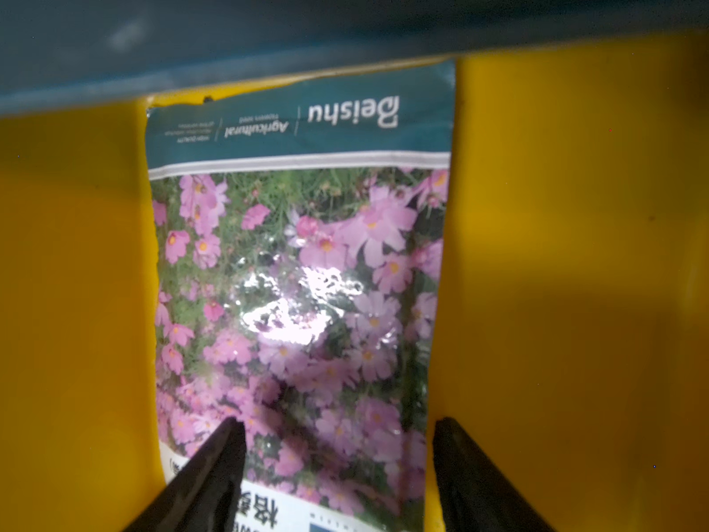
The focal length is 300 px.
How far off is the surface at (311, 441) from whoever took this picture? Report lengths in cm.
The surface at (311, 441) sits about 9.7 cm away.
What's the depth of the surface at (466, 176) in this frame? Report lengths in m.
The surface at (466, 176) sits about 0.086 m away.
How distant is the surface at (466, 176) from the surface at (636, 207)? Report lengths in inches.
Somewhere around 1.6 in.
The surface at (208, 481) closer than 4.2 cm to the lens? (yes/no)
No.
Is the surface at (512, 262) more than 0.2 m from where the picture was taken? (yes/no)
No.
